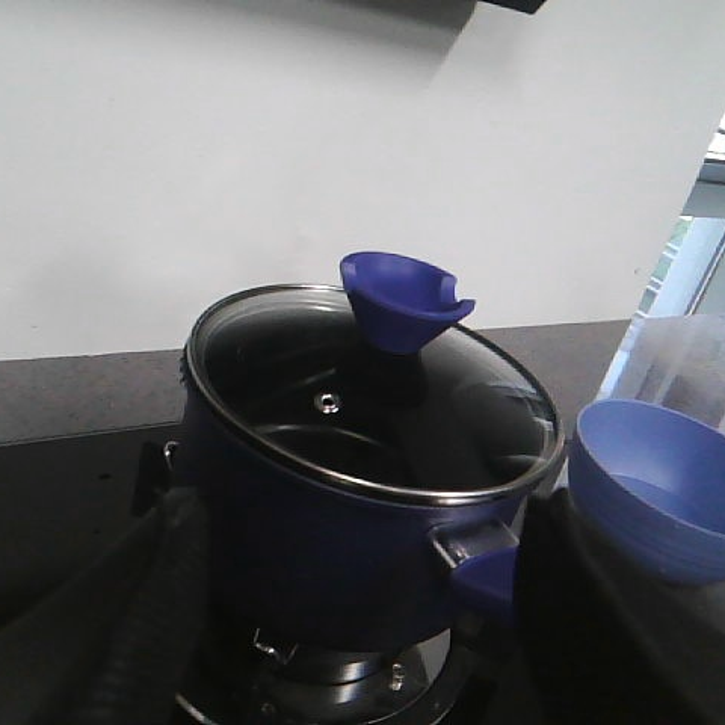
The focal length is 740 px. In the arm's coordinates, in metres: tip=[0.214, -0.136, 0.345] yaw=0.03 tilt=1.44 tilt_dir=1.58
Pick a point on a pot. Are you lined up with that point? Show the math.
Pot: pixel (340, 515)
Where the gripper would land, going straight down: below the image
Gap right in the image ~ 0.012 m
Gap up in the image ~ 0.115 m
Image right, in the arm's axes = (cos(yaw), sin(yaw)) = (cos(0.03), sin(0.03)) = (1.000, 0.030)
Image up, in the arm's axes = (-sin(yaw), cos(yaw)) = (-0.030, 1.000)
Move = gap right * image right + gap up * image up = 0.012 * (1.000, 0.030) + 0.115 * (-0.030, 1.000) = (0.009, 0.115) m
New position = tip + move = (0.214, -0.136) + (0.009, 0.115) = (0.223, -0.021) m
Distance to move = sqrt(0.009**2 + 0.115**2) = 0.115 m
Lined up (within 0.02 m)? 0.115 >= 0.02, so no
